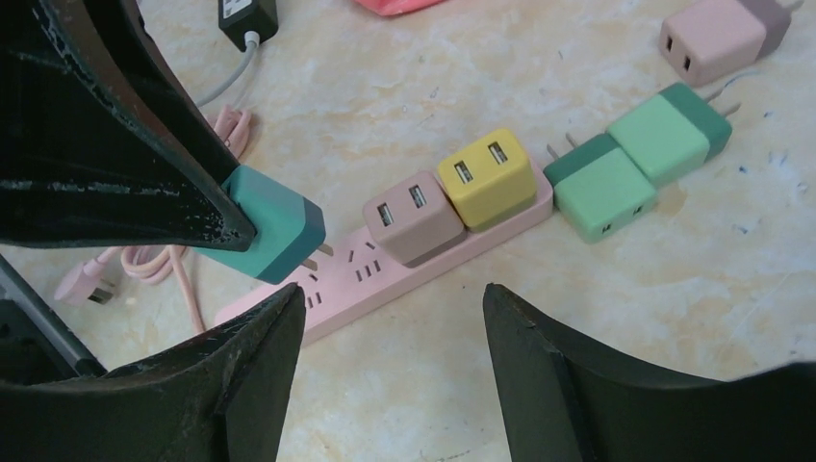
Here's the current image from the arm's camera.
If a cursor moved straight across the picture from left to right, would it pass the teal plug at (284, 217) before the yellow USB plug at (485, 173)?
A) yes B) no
A
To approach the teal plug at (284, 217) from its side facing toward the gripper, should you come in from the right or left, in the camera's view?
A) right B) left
A
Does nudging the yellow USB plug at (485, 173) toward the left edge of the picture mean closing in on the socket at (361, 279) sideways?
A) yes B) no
A
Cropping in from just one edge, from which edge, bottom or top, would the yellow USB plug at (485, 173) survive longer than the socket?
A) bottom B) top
A
